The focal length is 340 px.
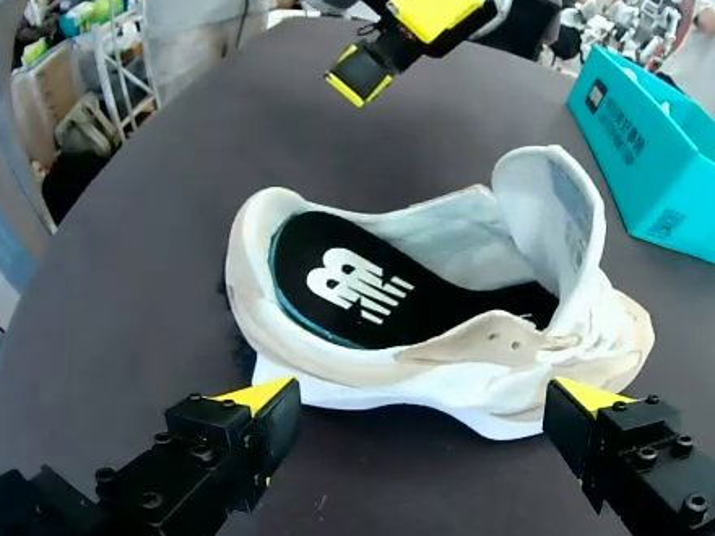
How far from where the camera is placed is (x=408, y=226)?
17.3 centimetres

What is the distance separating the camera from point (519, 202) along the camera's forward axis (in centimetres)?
13.3

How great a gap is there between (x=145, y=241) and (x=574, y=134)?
59.5 centimetres

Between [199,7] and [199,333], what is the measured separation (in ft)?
2.50

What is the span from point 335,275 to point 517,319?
83mm

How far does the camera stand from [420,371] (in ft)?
0.43

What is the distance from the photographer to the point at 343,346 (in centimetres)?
14.5

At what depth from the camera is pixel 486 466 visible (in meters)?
0.18

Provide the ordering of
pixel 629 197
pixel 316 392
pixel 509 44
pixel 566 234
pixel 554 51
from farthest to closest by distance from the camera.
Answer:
pixel 554 51 > pixel 509 44 > pixel 629 197 > pixel 316 392 > pixel 566 234

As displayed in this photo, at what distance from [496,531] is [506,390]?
0.373ft

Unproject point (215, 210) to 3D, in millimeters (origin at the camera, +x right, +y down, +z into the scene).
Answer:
(-132, -51, 292)

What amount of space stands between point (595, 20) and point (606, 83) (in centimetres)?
521.0

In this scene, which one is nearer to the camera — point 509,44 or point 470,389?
point 470,389

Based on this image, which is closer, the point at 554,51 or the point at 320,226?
the point at 320,226

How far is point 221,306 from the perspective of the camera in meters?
0.24

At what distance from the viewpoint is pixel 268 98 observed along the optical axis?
0.41 meters

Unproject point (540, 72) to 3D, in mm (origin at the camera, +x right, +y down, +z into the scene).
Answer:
(393, -450, 600)

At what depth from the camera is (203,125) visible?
1.217ft

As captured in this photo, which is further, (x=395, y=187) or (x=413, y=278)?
(x=395, y=187)

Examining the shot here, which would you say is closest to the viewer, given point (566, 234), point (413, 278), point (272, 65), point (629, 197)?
point (566, 234)

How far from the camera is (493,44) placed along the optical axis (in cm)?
129.8

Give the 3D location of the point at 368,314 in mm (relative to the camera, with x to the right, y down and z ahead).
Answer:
(5, 21, 158)

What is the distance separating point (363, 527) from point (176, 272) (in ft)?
0.74
